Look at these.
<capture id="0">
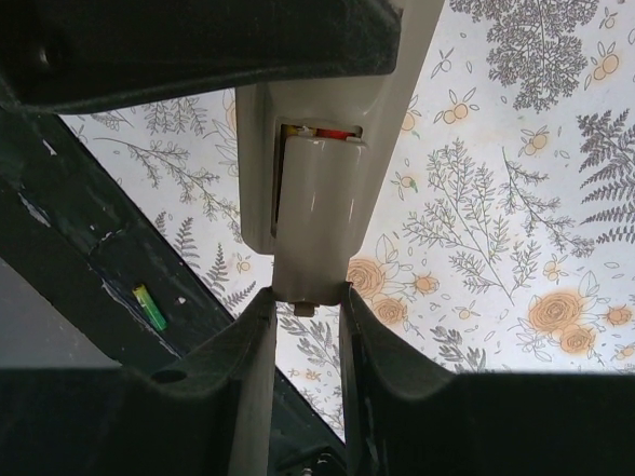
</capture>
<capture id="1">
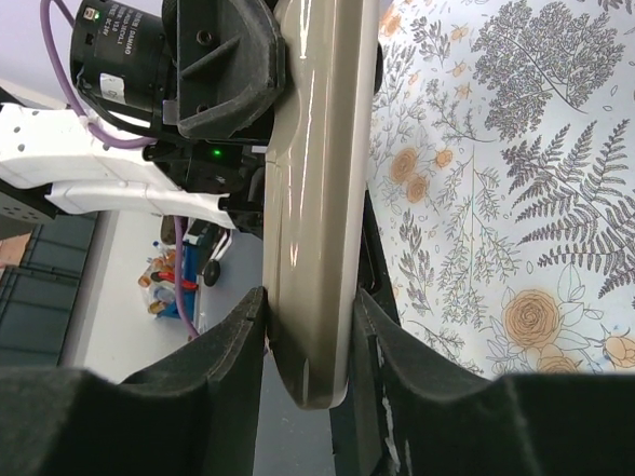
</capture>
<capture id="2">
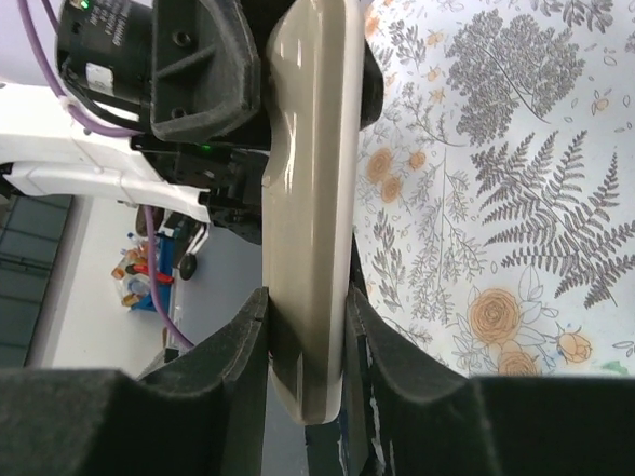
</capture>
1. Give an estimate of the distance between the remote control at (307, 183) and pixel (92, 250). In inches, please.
around 101.8 inches
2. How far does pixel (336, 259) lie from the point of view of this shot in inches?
around 4.7 inches
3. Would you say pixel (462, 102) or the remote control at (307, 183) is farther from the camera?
pixel (462, 102)
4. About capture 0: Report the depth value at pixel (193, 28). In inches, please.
around 3.4 inches
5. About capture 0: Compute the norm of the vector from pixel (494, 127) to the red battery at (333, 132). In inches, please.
around 8.0 inches
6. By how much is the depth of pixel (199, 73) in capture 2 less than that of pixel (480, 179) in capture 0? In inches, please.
5.8 inches
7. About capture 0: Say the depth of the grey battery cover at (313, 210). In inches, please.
around 5.2 inches
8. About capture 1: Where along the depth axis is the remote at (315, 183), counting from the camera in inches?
around 4.4 inches
